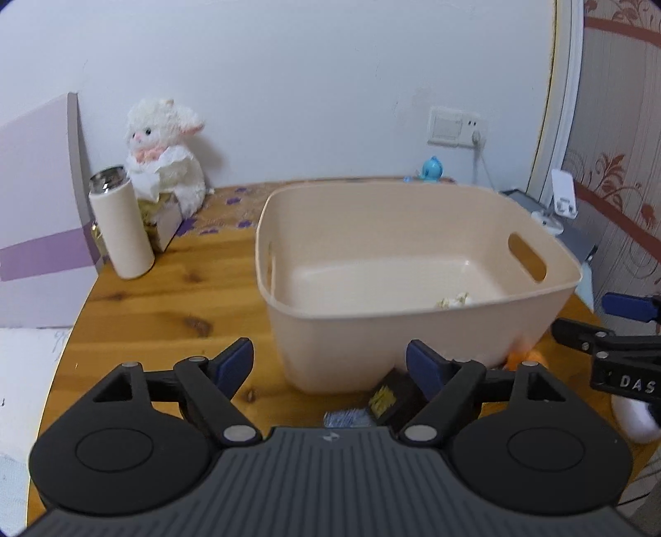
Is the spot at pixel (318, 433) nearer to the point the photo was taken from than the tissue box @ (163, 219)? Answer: Yes
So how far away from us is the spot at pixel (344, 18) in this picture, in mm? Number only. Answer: 458
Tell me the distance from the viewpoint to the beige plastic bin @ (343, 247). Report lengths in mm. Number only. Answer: 387
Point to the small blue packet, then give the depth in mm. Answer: (346, 418), 222mm
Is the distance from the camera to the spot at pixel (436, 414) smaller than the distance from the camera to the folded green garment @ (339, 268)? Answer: Not in view
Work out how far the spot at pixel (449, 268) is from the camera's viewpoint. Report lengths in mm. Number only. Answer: 409
